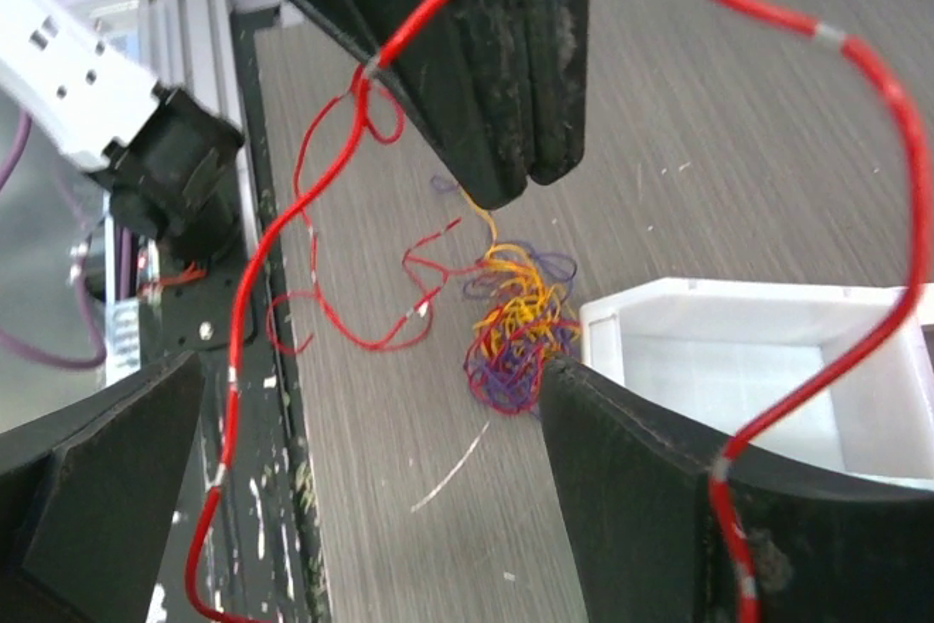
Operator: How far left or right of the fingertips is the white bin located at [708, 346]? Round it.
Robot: 24 centimeters right
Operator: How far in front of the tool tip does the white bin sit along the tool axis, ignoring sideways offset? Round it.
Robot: 16 centimeters
